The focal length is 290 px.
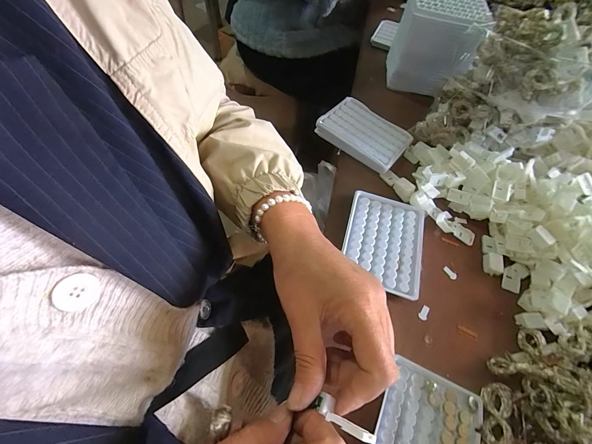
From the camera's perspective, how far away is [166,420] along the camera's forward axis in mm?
272

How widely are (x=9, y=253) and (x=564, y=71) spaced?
0.531 metres

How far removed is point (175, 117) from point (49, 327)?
160 millimetres

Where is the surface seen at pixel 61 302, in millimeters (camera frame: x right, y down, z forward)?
(-145, 49, 178)

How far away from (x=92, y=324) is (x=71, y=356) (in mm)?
21

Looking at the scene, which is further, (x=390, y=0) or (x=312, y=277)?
(x=390, y=0)

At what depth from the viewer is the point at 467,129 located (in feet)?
1.401

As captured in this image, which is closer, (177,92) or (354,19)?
(177,92)

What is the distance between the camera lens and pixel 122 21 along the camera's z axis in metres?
0.180

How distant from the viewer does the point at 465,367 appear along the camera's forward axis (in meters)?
0.303

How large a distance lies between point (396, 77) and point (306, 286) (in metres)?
0.492

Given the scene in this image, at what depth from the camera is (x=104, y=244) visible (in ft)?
0.575

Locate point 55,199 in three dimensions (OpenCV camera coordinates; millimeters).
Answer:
(-129, -12, 154)

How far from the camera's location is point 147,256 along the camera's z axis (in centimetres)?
19.7

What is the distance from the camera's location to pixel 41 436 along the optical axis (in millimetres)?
146

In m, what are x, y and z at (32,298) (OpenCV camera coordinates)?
(-0.150, 0.043, 0.164)

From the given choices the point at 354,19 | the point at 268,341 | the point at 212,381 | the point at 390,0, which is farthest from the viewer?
the point at 354,19

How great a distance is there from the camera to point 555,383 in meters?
0.278

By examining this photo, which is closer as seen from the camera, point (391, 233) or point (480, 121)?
point (391, 233)

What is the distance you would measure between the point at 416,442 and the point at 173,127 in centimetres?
34.2

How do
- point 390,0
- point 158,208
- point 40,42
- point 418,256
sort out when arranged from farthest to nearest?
point 390,0 → point 418,256 → point 158,208 → point 40,42

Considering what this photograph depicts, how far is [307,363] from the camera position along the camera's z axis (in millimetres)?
192

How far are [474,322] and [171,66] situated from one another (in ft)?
1.284
